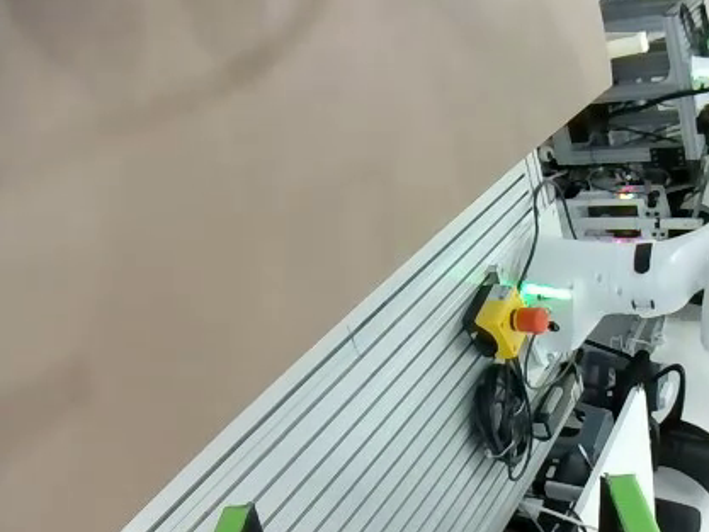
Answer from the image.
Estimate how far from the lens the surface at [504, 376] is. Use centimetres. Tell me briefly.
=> Around 88.8 centimeters.
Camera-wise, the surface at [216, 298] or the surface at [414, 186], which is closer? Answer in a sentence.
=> Pretty sure it's the surface at [216, 298].
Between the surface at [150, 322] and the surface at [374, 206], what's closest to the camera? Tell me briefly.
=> The surface at [150, 322], I think.
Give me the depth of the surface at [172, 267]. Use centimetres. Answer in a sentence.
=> That's 34.5 centimeters.
